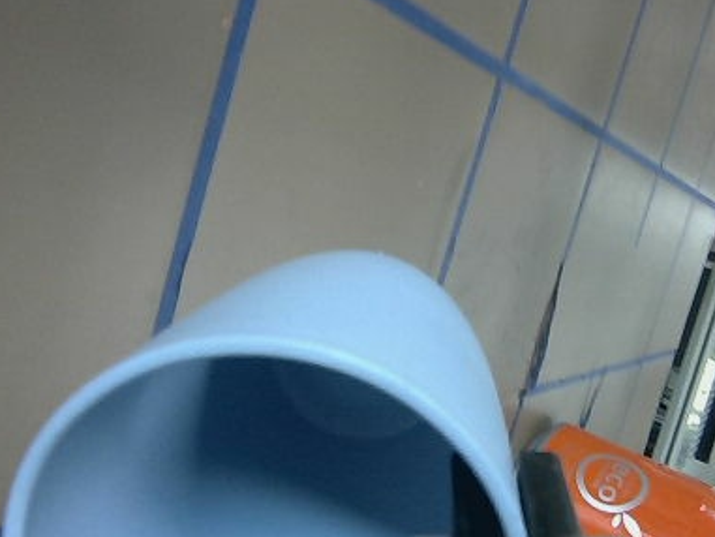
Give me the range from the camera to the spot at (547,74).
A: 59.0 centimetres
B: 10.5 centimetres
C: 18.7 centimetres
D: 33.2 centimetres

A

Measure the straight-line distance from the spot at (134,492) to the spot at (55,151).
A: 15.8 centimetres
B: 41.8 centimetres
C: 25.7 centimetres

A

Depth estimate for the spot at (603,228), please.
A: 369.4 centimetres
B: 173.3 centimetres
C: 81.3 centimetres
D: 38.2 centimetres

C

